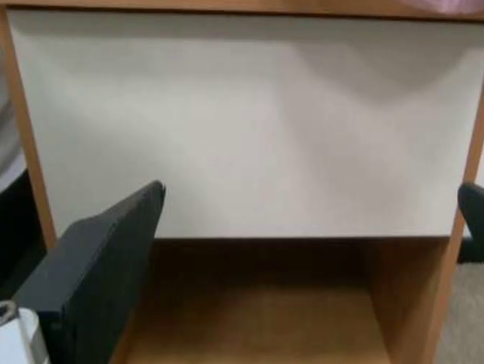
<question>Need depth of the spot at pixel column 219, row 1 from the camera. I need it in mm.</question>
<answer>roughly 241 mm</answer>
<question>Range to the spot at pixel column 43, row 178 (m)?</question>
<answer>roughly 0.307 m</answer>
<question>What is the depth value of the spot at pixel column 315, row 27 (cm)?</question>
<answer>roughly 25.1 cm</answer>
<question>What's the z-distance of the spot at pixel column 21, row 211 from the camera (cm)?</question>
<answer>roughly 42.8 cm</answer>
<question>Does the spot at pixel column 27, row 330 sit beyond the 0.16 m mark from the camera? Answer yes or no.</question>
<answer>no</answer>
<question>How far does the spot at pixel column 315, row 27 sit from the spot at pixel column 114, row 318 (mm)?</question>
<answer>roughly 209 mm</answer>
